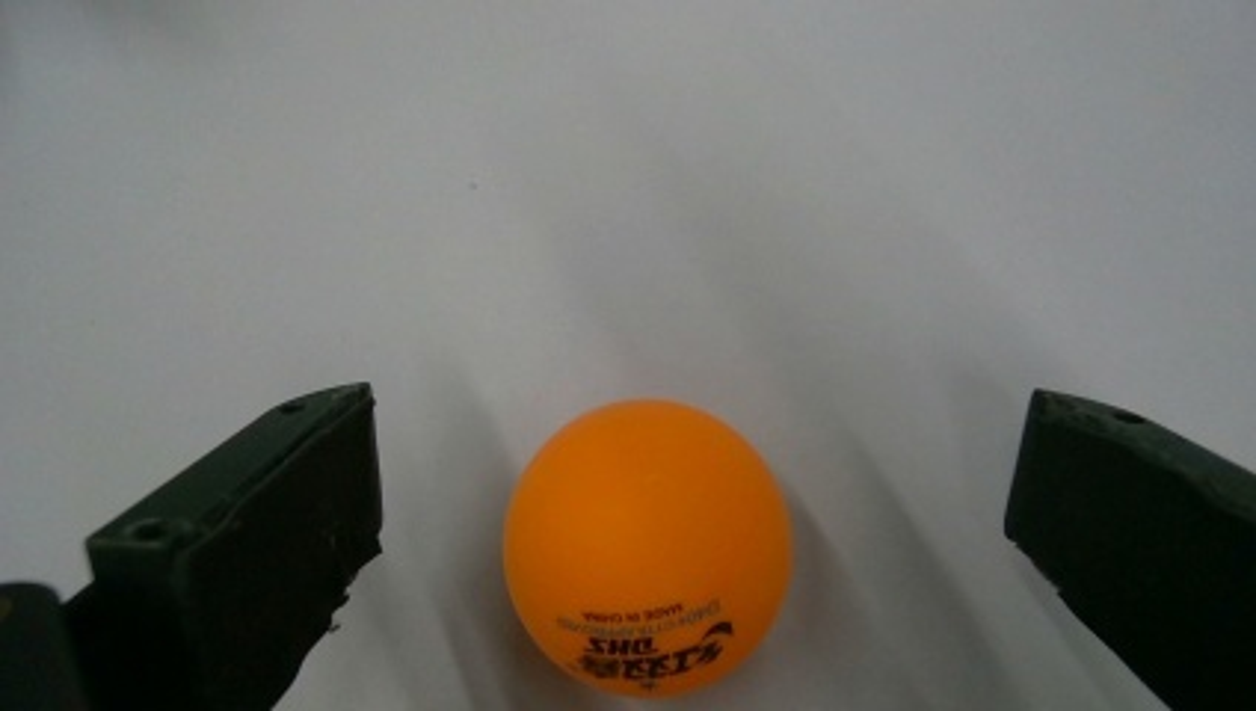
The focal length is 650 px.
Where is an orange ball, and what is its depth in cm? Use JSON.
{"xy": [647, 516], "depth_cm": 7.6}
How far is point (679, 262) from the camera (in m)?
0.134
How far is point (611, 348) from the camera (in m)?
0.126
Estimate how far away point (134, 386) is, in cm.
12.4
